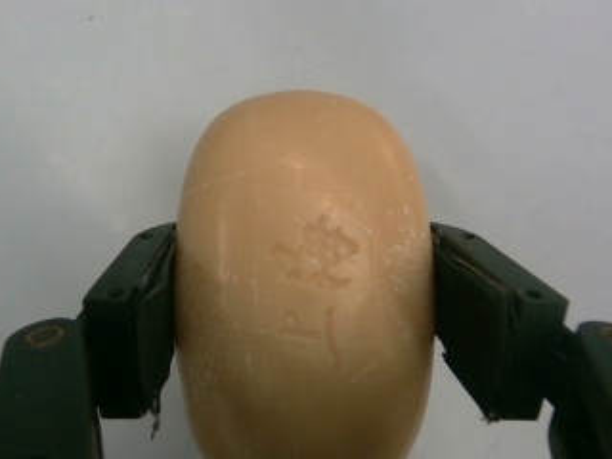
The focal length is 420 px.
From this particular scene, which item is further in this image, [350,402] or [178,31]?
[178,31]

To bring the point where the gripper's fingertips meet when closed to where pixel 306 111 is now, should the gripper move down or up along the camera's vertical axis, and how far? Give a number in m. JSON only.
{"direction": "up", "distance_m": 0.032}

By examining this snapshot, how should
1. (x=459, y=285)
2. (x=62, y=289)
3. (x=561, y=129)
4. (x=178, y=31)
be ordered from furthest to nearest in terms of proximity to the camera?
1. (x=561, y=129)
2. (x=178, y=31)
3. (x=62, y=289)
4. (x=459, y=285)

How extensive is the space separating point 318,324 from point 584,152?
15.7cm

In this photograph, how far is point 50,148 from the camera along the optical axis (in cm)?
14.1

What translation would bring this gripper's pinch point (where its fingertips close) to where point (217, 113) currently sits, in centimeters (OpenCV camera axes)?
(-3.2, -5.0, 4.1)

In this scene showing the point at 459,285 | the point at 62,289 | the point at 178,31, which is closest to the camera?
the point at 459,285

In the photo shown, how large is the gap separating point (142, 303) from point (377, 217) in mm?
46

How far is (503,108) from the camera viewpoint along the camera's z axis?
17.4 centimetres

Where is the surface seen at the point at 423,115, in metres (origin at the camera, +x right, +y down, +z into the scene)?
(0.046, -0.045, 0.168)

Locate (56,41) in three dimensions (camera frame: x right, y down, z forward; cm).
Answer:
(-9.3, -7.1, 14.7)

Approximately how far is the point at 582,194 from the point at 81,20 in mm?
206

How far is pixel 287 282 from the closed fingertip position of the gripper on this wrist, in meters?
0.037

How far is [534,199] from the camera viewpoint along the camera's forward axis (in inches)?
6.71

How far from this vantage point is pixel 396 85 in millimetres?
168

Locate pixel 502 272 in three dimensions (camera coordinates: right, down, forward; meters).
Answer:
(0.035, 0.008, 0.079)

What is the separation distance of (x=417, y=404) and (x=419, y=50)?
0.458ft

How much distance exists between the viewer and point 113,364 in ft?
0.221

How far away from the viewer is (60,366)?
5.7 centimetres

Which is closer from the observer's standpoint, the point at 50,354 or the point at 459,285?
the point at 50,354

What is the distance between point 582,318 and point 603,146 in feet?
0.231

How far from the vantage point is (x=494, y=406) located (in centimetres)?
7.6

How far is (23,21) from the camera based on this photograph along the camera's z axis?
14.5 centimetres

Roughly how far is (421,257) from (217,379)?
4.7 cm

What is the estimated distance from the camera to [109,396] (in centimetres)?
6.9

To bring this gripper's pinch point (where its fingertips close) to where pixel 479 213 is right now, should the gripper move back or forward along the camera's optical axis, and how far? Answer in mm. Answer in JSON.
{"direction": "forward", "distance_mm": 53}

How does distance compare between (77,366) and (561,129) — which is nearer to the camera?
(77,366)
